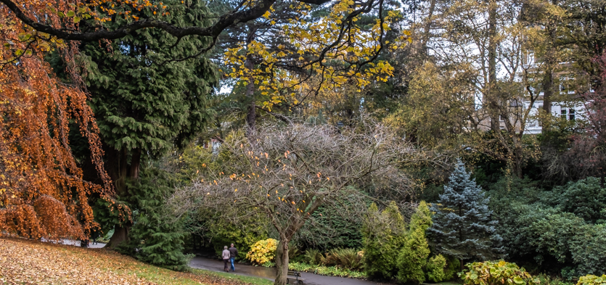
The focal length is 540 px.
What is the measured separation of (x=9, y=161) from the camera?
11.4 m

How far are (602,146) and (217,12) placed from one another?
15.9 meters

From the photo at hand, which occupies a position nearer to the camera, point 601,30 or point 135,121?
point 135,121

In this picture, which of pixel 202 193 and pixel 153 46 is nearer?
pixel 202 193

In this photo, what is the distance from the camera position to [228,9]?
78.2ft

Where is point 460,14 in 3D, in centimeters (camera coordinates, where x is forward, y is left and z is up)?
(2268, -667, 543)

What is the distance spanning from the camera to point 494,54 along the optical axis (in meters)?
21.8

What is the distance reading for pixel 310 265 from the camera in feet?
75.0

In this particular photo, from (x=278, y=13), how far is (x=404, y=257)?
43.7 feet

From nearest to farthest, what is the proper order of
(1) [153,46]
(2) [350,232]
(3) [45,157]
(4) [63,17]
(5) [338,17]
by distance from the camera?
(5) [338,17] < (4) [63,17] < (3) [45,157] < (1) [153,46] < (2) [350,232]

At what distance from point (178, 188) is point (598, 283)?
468 inches

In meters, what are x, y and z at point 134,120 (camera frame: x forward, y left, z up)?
(15.31, 4.80, 0.64)

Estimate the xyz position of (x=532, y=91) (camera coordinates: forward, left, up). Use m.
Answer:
(24.16, -10.36, 2.29)

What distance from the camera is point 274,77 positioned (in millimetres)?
7346

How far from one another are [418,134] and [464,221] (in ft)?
16.3

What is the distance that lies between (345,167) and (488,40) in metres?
12.7

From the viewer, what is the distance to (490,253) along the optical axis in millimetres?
18866

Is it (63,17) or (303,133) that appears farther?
(303,133)

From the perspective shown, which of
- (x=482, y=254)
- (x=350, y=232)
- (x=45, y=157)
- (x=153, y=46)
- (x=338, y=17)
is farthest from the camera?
(x=350, y=232)

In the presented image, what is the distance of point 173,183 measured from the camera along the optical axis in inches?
735

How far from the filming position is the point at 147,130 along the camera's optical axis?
15586 millimetres

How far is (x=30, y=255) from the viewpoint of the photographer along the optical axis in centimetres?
1138

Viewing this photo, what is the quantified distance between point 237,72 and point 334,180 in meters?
5.97
